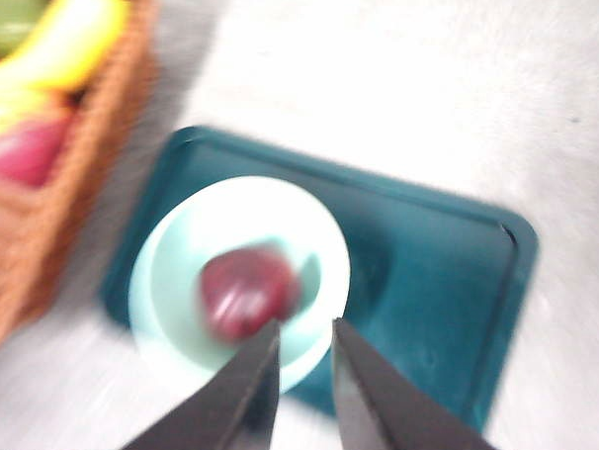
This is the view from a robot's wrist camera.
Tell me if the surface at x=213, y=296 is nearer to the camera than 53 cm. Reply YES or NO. YES
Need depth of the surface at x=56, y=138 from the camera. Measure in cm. 30.0 cm
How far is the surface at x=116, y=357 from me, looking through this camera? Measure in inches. 12.2 in
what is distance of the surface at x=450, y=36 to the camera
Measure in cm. 31.9 cm
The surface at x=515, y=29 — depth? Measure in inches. 12.2 in
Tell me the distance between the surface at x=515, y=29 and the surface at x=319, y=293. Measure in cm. 22.9 cm
